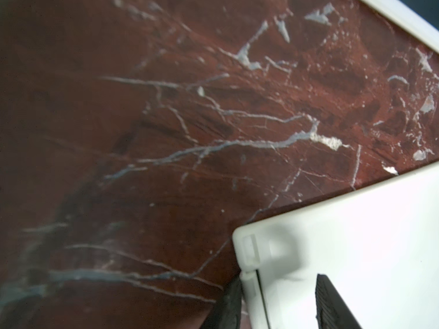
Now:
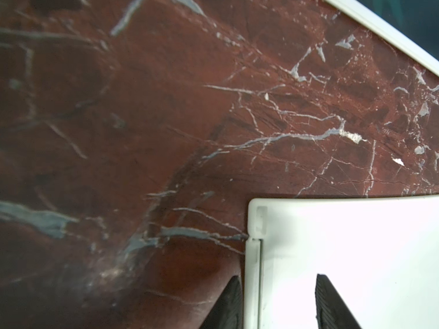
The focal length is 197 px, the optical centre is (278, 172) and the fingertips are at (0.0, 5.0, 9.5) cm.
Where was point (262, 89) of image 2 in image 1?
[193, 81]
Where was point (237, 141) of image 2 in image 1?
[157, 153]
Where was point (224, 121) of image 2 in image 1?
[136, 126]
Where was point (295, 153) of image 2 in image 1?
[246, 166]
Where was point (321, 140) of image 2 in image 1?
[285, 147]
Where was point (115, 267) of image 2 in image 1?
out of view
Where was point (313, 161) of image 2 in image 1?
[272, 175]
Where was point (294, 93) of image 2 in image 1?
[243, 85]
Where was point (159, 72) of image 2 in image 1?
[21, 59]
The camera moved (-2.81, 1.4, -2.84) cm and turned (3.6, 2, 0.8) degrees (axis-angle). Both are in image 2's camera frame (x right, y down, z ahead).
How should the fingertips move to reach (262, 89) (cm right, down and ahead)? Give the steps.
Same point in image 1: (193, 81)
Lens distortion: small
With the camera's turn undone = (193, 81) rotated by (-3.6, -2, -0.8) degrees = (186, 96)
Parallax in x = 186 − 262 = -76 px
Pixels from centre = 186 − 278 = -92 px
Depth = (focal length × move right − pixels from centre × move ahead) ÷ parallax = (197 × (-2.81) − (-92) × (-2.84)) ÷ (-76) = (-553.57 − 261.28) ÷ (-76) = -814.85 ÷ (-76) = 10.7 cm
Right of the camera ≈ -0.9 cm
Down from the camera ≈ -4.2 cm
From the fingertips = (right, down, depth) − fingertips = (-0.9, -4.2, 10.7) − (0.0, 5.0, 9.5) = (-0.9, -9.2, 1.2) cm
Between the fingers? no
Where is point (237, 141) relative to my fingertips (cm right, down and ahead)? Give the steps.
Same point in image 1: (157, 153)
Lens distortion: small
With the camera's turn undone = (157, 153) rotated by (-3.6, -2, -0.8) degrees = (148, 167)
Parallax in x = 148 − 237 = -89 px
Pixels from centre = 148 − 278 = -130 px
Depth = (focal length × move right − pixels from centre × move ahead) ÷ parallax = (197 × (-2.81) − (-130) × (-2.84)) ÷ (-89) = (-553.57 − 369.2) ÷ (-89) = -922.77 ÷ (-89) = 10.4 cm
Right of the camera = (x − centre x) × depth ÷ focal length = (237 − 278) × 10.4 ÷ 197 = -2.2 cm
Down from the camera = (y − centre y) × depth ÷ focal length = (141 − 172) × 10.4 ÷ 197 = -1.6 cm
From the fingertips = (right, down, depth) − fingertips = (-2.2, -1.6, 10.4) − (0.0, 5.0, 9.5) = (-2.2, -6.6, 0.9) cm
Between the fingers? no
